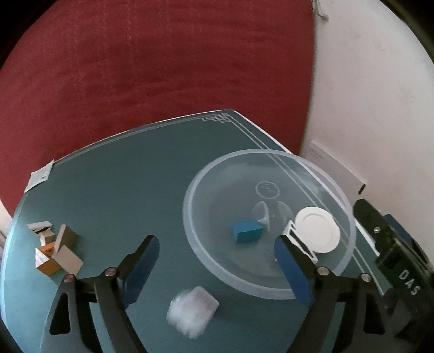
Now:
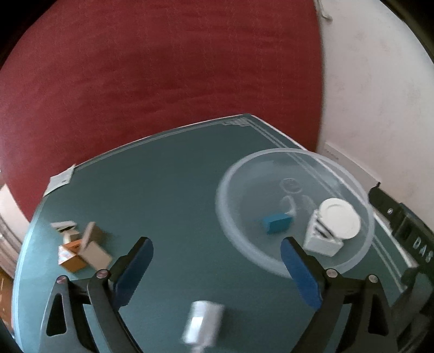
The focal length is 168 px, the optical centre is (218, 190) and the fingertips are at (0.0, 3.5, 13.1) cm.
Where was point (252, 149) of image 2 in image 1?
[230, 148]
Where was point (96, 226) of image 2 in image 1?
[69, 229]
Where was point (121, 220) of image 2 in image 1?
[93, 222]
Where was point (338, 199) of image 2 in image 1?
[318, 208]
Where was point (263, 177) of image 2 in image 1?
[238, 180]
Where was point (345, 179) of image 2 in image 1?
[328, 185]
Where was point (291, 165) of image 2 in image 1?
[270, 168]
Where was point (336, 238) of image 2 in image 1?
[310, 253]
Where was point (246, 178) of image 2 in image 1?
[219, 181]
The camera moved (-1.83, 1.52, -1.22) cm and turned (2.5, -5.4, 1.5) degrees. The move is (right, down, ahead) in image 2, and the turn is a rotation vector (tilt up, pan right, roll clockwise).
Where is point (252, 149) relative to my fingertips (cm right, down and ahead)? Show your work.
Same point in image 1: (230, 148)
Lens distortion: small
Without the rotation = (230, 148) rotated by (-2.5, 5.4, -1.5) degrees = (245, 155)
Shift in x = 245 − 252 = -7 px, too small to triangulate
Depth ≈ 34.3 cm
Right of the camera = (x − centre x) × depth / focal length = (252 − 218) × 34.3 / 168 = 6.9 cm
Down from the camera = (y − centre y) × depth / focal length = (149 − 190) × 34.3 / 168 = -8.4 cm
Offset = (right, down, depth) − fingertips = (6.9, -8.4, 34.3) − (0.0, 3.5, 13.1) = (6.9, -11.9, 21.2) cm
Is that point where the fingertips would close? no
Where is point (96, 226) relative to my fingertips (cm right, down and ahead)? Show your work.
Same point in image 1: (69, 229)
Lens distortion: too large to triangulate
Depth ≈ 20.0 cm
Right of the camera ≈ -18.4 cm
Down from the camera ≈ 5.5 cm
Offset = (right, down, depth) − fingertips = (-18.4, 5.5, 20.0) − (0.0, 3.5, 13.1) = (-18.4, 2.0, 6.9) cm
Is that point where the fingertips would close? no
